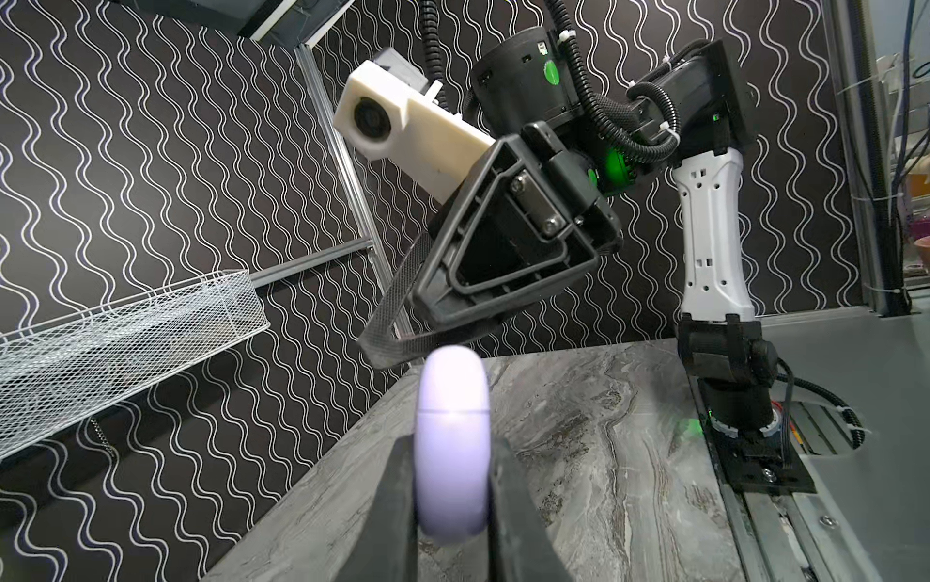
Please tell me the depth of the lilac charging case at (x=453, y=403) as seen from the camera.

3.3 inches

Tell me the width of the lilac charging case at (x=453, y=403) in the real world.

0.8 inches

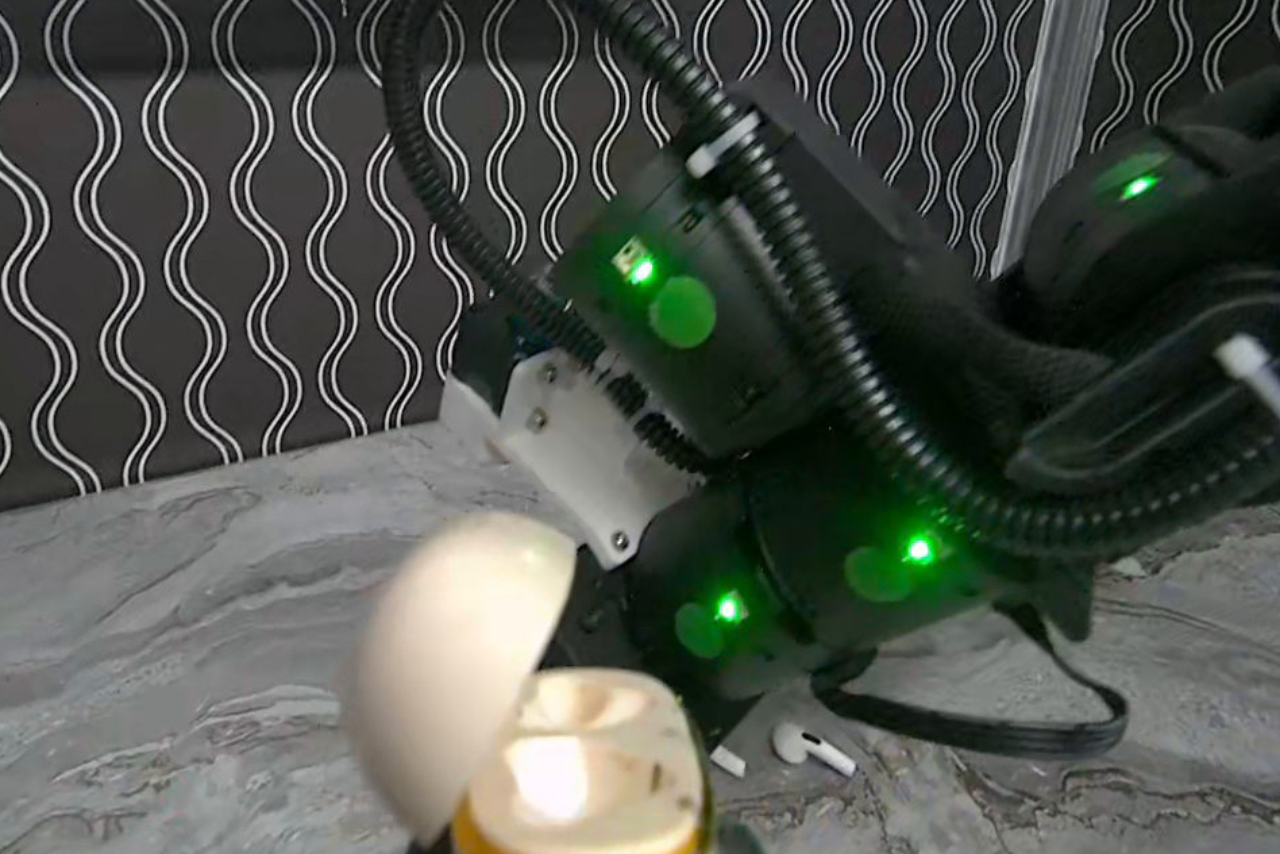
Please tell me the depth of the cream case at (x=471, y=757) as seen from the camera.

2.8 inches

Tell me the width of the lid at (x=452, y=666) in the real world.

0.6 inches

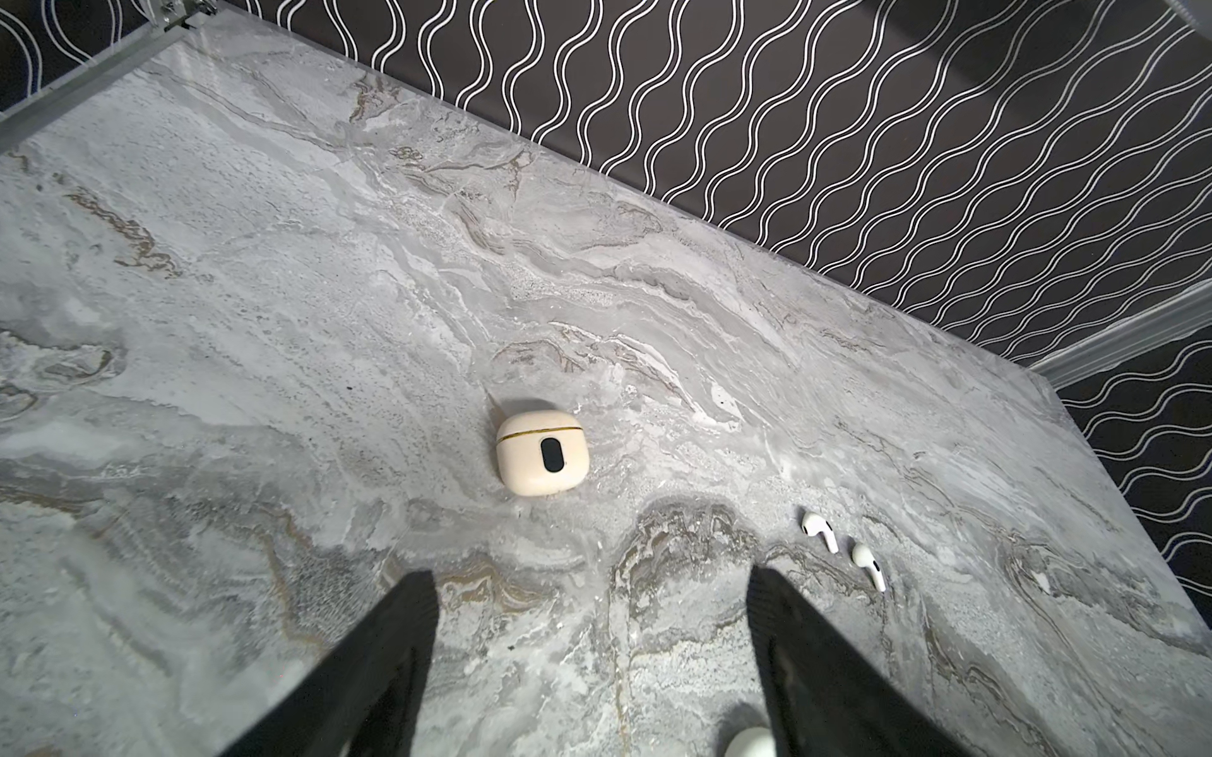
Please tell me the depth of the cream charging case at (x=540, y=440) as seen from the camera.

9.5 inches

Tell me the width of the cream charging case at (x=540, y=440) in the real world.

2.0 inches

